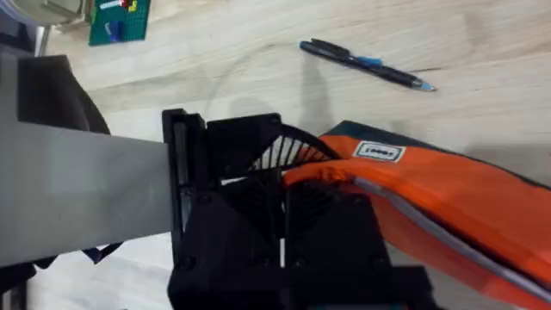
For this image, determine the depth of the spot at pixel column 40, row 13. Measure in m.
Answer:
0.557 meters
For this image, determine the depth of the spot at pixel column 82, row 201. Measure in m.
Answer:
0.141 meters
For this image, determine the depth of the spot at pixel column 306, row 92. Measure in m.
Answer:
0.342 meters
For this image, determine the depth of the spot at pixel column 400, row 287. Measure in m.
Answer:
0.099 meters
